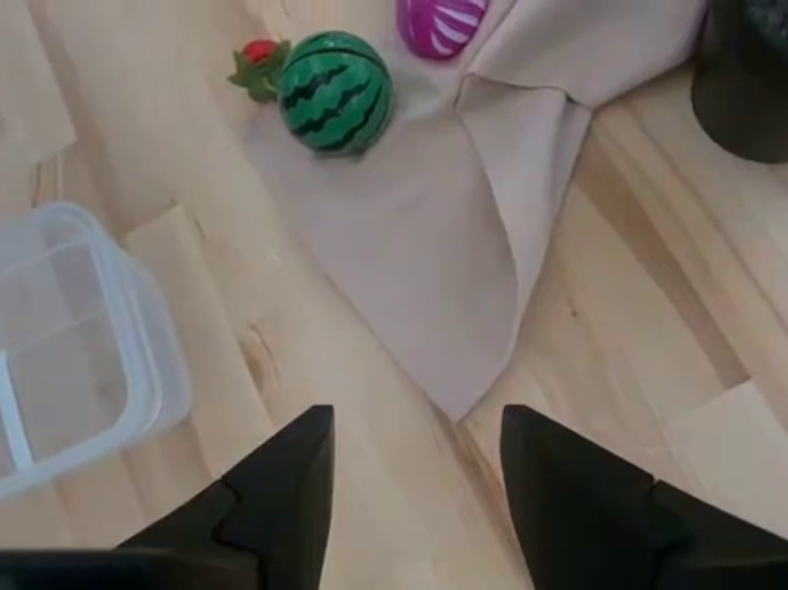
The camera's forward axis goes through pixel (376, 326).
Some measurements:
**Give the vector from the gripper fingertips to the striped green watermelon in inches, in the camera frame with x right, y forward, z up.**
(-1.2, 7.2, 5.7)

